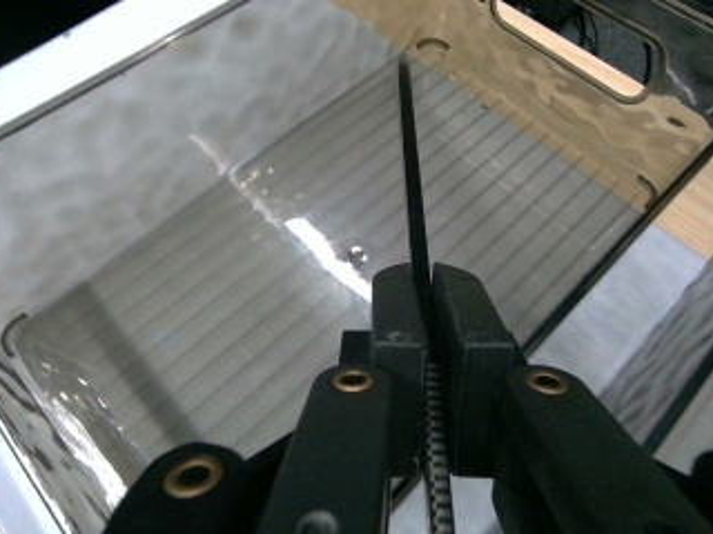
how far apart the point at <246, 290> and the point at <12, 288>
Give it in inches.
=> 3.4 in.
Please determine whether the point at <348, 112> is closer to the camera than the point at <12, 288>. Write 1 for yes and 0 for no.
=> 0
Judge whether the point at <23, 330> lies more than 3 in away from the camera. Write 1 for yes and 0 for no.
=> 1
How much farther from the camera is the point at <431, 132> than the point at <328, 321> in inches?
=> 1.6 in.
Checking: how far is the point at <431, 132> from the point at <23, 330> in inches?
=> 7.8 in.
